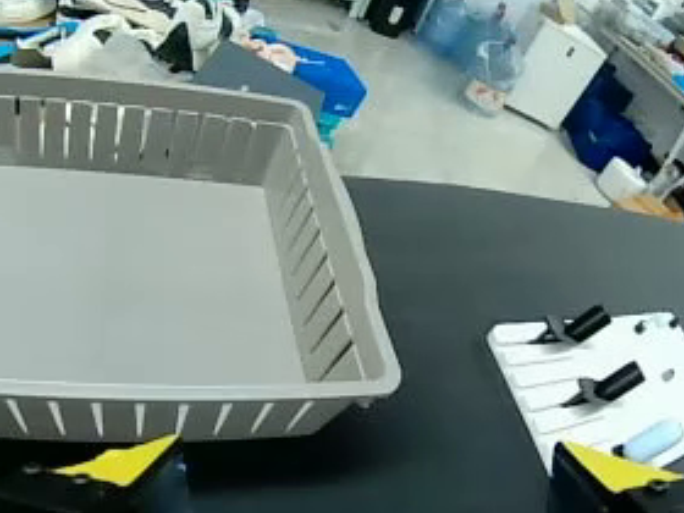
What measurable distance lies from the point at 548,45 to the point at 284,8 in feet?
5.095

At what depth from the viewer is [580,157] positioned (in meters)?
2.845

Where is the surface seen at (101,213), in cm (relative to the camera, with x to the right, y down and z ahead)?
(-17.4, -3.1, 34.4)

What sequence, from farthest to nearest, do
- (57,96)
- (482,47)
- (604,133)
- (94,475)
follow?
(604,133) > (482,47) > (57,96) > (94,475)

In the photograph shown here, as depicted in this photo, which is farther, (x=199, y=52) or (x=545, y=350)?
(x=199, y=52)

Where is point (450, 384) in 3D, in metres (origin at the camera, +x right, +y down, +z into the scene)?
(0.076, 0.090, 0.349)

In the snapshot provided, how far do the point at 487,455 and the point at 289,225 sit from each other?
8.26 inches

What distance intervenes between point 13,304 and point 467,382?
1.021 ft

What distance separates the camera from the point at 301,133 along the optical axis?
36.8 cm

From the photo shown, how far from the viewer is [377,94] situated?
2421 mm

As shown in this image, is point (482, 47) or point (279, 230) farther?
point (482, 47)

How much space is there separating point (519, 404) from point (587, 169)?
2860 mm

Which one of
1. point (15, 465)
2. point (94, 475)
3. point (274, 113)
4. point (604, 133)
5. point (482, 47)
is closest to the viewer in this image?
point (94, 475)

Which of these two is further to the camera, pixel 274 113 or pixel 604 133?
pixel 604 133

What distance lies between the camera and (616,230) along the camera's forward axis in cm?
62.0

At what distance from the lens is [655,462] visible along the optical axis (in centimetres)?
34.8

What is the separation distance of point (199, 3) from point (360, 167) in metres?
1.206

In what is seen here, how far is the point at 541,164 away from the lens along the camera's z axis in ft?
8.400

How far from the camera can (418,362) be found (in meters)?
0.354

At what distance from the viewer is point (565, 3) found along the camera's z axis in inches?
100.93

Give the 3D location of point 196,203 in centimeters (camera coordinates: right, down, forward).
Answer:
(-11.1, -4.0, 38.3)

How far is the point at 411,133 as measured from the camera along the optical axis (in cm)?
226.6

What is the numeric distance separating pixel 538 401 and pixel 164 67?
0.718 meters
